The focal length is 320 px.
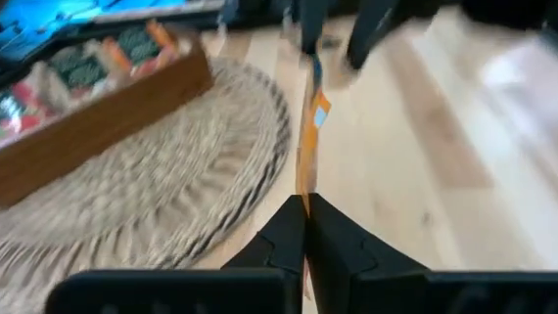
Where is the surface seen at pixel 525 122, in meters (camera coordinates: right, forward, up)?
(0.217, 0.278, 0.030)

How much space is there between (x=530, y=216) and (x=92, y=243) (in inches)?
12.03

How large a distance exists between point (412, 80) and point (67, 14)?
4293mm

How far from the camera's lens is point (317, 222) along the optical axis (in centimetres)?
8.4

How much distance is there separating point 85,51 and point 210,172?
0.203 meters

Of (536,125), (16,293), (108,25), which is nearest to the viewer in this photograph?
(16,293)

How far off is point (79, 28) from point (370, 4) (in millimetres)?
640

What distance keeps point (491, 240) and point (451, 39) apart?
12.24 inches

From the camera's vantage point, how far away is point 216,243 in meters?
0.223

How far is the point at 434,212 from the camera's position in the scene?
221mm

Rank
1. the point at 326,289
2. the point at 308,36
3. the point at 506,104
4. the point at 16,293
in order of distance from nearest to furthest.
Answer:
the point at 326,289, the point at 308,36, the point at 16,293, the point at 506,104

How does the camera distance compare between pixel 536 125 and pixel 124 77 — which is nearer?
pixel 536 125

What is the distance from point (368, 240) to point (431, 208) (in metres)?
0.177

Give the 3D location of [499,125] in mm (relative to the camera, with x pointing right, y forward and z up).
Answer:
(195, 279, 28)

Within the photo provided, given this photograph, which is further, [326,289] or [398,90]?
[398,90]

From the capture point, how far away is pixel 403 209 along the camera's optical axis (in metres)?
0.226

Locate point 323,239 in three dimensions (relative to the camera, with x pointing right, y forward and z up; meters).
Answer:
(0.011, 0.077, -0.020)

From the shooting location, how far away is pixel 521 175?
0.236 meters

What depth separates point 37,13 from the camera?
11.581 ft

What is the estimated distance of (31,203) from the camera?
0.881 ft

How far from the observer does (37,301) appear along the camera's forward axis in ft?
0.656

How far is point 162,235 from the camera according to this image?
9.00 inches

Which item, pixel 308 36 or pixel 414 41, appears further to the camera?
pixel 414 41
